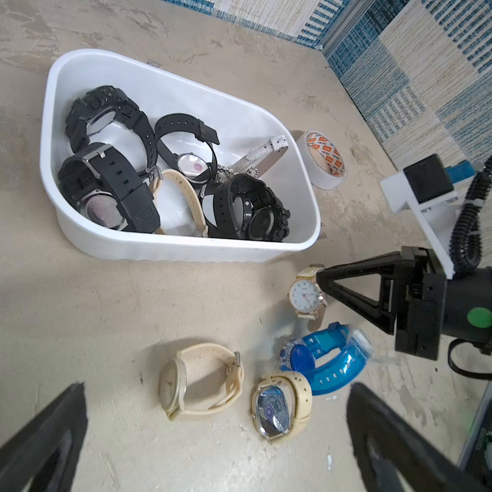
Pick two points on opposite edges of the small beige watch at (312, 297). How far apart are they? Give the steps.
Real size ≈ 3.6 cm
Edge pixels: (289, 299), (325, 297)
Apparent size = √((325 - 289)² + (299 - 297)²) = 36 px
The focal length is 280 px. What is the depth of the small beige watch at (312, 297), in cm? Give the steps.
Distance = focal length × real size / apparent size = 280 × 3.6 / 36 = 28.0 cm
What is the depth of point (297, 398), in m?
0.201
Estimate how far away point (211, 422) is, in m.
0.210
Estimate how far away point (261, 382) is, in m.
0.239
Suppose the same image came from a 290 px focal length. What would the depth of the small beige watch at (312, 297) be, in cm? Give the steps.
Distance = focal length × real size / apparent size = 290 × 3.6 / 36 = 29.0 cm
